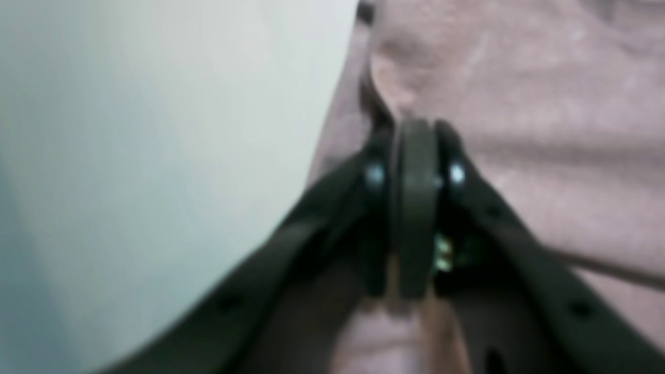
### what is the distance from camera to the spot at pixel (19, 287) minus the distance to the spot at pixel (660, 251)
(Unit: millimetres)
24 mm, approximately.

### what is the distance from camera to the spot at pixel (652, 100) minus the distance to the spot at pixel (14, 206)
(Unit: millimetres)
-22 mm, approximately.

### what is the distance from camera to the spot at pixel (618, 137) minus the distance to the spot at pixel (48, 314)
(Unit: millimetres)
-21 mm, approximately.

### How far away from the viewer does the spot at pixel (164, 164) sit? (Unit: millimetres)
I'd estimate 130 mm.

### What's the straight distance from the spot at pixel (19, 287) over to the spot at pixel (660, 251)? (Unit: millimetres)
The distance is about 198 mm.

